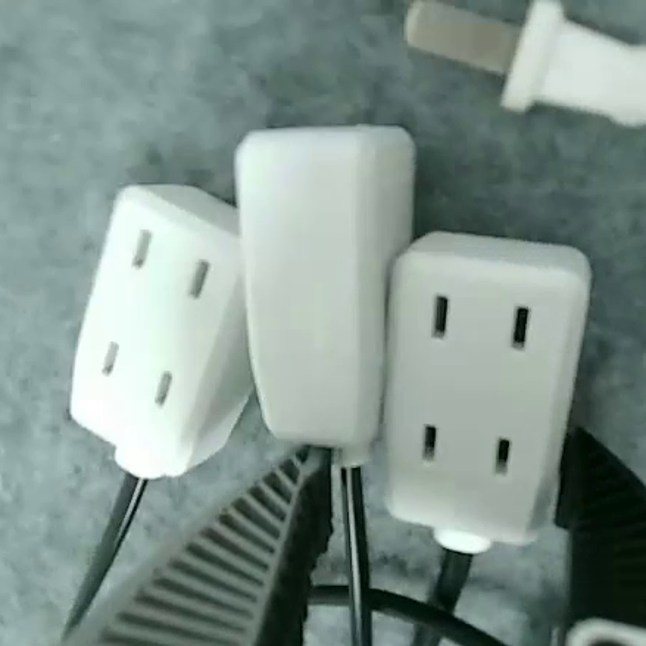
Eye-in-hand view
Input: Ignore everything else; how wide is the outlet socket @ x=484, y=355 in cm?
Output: Approximately 3.3 centimeters.
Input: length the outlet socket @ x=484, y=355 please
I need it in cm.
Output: Approximately 6.4 centimeters.
